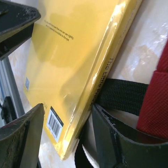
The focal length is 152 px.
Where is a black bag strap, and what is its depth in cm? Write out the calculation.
Location: (123, 96)
Edges: (118, 109), (124, 80)
Size in the image = √((124 - 118)² + (109 - 80)²) = 30 px
Actual size ≈ 2.4 cm
Depth = focal length × actual size / size in the image = 152 × 2.4 / 30 = 12.2 cm
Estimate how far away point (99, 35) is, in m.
0.125
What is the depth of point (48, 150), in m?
0.238
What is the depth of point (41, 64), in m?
0.210
